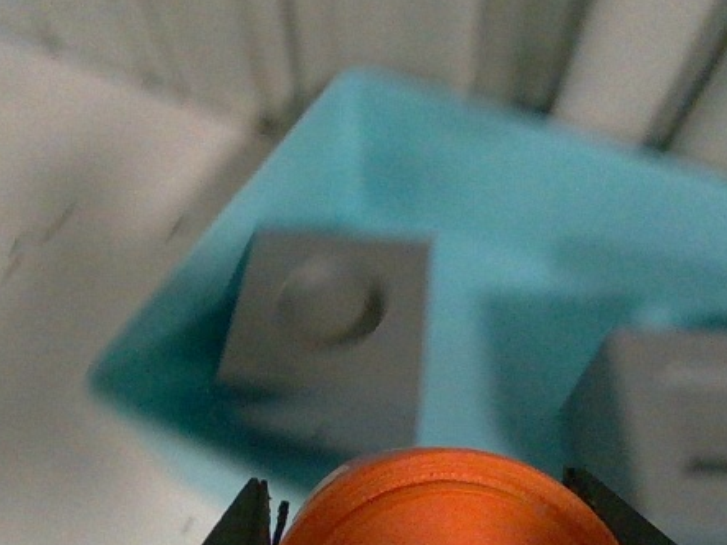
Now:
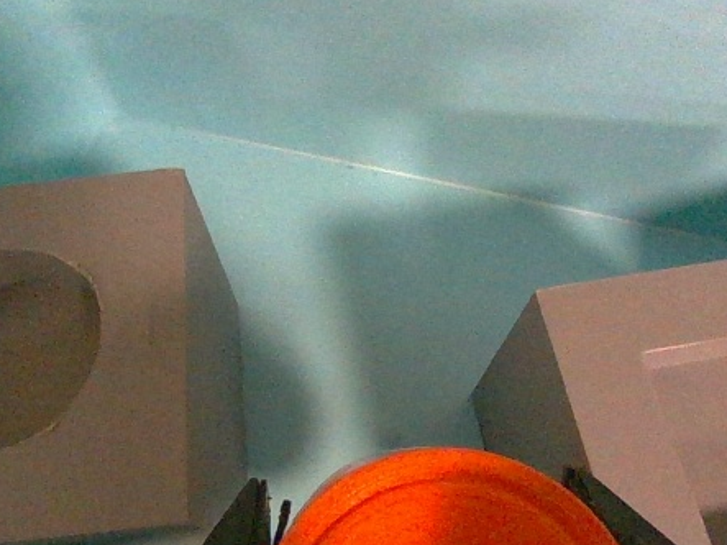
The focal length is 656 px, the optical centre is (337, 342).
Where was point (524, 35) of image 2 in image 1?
[620, 201]
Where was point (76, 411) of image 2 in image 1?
[359, 347]
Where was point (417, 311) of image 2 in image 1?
[533, 361]
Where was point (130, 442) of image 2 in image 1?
[386, 365]
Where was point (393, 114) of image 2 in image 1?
[532, 238]
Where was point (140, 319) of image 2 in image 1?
[394, 311]
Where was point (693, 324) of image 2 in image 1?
[697, 359]
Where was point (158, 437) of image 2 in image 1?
[401, 365]
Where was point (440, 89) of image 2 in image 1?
[565, 226]
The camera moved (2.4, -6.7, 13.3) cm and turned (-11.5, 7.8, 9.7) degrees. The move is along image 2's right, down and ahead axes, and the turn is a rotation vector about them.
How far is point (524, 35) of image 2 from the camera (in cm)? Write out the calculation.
Same point in image 1: (620, 201)
Lens distortion: small
Without the rotation = (620, 201) rotated by (11.5, -7.8, -9.7) degrees = (496, 25)
Parallax in x = 496 − 524 = -28 px
Pixels from centre = 496 − 337 = 159 px
Depth = (focal length × move right − pixels from centre × move ahead) / parallax = (656 × 2.4 − 159 × 13.3) / (-28) = (1574.4 − 2114.7) / (-28) = -540.3 / (-28) = 19.3 cm
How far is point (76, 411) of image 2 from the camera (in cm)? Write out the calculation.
Same point in image 1: (359, 347)
Lens distortion: small
Without the rotation = (359, 347) rotated by (11.5, -7.8, -9.7) degrees = (258, 218)
Parallax in y = 218 − 411 = -193 px
Pixels from centre = 218 − 342 = -124 px
Depth = (focal length × move down − pixels from centre × move ahead) / parallax = (656 × (-6.7) − (-124) × 13.3) / (-193) = (-4395.2 − (-1649.2)) / (-193) = -2746 / (-193) = 14.2 cm
